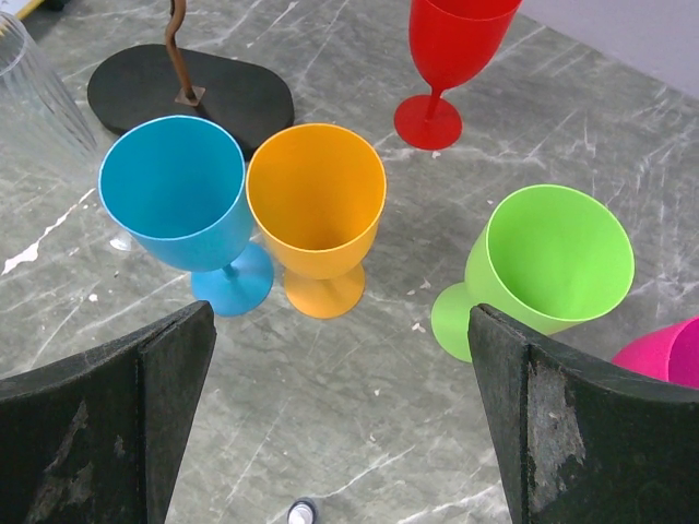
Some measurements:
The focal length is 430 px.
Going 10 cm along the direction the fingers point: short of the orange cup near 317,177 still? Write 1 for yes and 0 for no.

1

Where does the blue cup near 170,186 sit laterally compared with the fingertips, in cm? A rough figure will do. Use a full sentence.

Seen from the wrist camera, the blue cup near 170,186 is offset from the fingertips by 13 cm to the left.

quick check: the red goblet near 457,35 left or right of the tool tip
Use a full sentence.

Horizontally, the red goblet near 457,35 is offset from the gripper to the right.

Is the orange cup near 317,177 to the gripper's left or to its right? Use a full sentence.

Relative to my fingers, the orange cup near 317,177 is on my left.

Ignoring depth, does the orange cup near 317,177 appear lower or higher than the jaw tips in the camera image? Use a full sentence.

In the camera image, the orange cup near 317,177 appears higher than the jaw tips.

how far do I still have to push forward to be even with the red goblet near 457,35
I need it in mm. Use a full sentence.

Only counting the approach direction, the red goblet near 457,35 is forward of the fingertip plane by 249 mm.

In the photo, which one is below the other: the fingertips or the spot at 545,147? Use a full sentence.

In the photo, the fingertips are below the spot at 545,147.

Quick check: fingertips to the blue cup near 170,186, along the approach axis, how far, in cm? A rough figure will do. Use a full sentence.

In the pointing direction, the distance still to close between the jaws and the blue cup near 170,186 is 15 cm.

